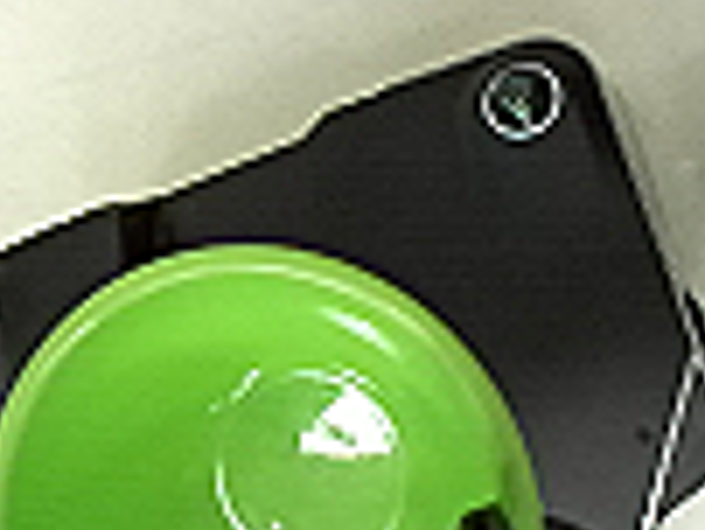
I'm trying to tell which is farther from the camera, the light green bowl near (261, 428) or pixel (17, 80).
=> pixel (17, 80)
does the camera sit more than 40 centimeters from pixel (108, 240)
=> yes
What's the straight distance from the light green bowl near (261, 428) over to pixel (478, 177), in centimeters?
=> 29.7 centimeters
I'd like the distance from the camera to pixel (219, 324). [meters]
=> 0.166 meters
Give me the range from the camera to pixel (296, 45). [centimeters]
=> 82.8 centimeters
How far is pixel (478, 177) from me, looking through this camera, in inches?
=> 16.9 inches
